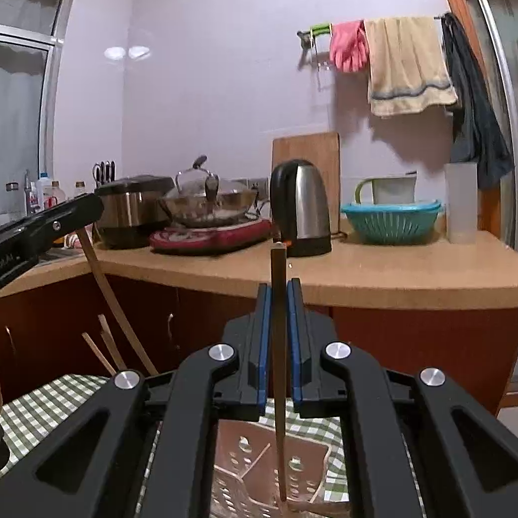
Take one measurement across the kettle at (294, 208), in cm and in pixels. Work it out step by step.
Real size ≈ 13.7 cm
Opposite edges: (271, 211), (327, 204)
Size in the image = √((327 - 271)² + (211 - 204)²) = 56 px
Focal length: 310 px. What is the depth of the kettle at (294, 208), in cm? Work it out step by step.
Depth = focal length × real size / size in the image = 310 × 13.7 / 56 = 75.8 cm
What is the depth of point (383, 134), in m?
0.98
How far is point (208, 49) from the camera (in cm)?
124.0
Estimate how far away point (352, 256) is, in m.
0.69
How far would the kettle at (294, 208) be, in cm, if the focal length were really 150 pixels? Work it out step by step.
Depth = focal length × real size / size in the image = 150 × 13.7 / 56 = 36.7 cm
